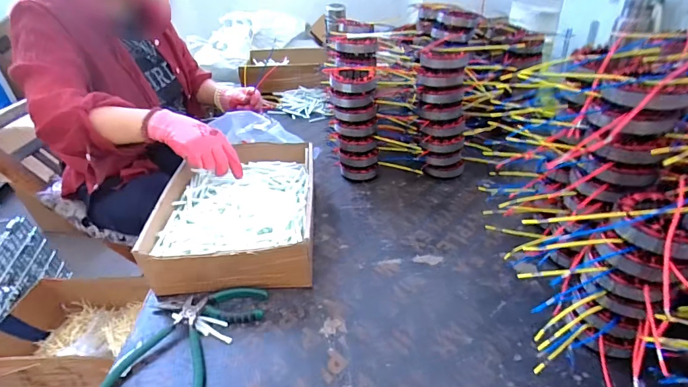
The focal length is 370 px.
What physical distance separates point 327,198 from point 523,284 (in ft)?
1.26

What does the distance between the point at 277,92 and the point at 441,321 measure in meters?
0.93

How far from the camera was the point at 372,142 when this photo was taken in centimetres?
76.0

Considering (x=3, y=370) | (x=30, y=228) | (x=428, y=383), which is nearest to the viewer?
(x=428, y=383)

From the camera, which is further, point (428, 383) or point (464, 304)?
point (464, 304)

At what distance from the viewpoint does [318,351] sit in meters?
0.47

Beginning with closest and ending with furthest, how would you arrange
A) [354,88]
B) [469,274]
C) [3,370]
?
[469,274], [354,88], [3,370]

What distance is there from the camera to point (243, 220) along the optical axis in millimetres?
578

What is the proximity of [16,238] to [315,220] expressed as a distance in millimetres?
906

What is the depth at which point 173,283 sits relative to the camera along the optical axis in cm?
53.2

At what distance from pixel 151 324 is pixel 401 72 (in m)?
0.60

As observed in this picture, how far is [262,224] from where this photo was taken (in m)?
0.57

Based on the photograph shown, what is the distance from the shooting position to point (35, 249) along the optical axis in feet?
3.51

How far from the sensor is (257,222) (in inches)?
22.69

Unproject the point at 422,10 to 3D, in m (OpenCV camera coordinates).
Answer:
(0.184, -0.425, 0.869)

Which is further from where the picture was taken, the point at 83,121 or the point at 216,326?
the point at 83,121

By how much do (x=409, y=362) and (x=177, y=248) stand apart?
0.35 m

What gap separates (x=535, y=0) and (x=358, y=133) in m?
1.02

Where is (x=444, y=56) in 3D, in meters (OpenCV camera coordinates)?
(0.185, -0.252, 0.686)

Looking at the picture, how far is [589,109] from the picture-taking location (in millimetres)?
475

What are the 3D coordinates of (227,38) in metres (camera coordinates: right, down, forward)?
(-0.471, -0.626, 1.510)

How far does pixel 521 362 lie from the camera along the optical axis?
0.46 metres

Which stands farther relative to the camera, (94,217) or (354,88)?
(94,217)
